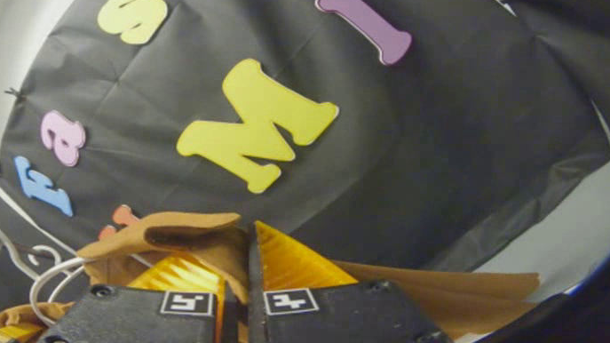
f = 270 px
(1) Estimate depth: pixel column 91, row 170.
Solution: 61.4 centimetres.
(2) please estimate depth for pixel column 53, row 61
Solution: 42.5 centimetres.
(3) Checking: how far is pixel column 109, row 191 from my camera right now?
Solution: 65.7 centimetres.
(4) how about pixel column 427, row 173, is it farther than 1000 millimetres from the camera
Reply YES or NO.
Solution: NO.
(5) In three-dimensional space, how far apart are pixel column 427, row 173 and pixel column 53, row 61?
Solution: 115.8 centimetres.
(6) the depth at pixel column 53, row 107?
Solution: 49.8 centimetres.
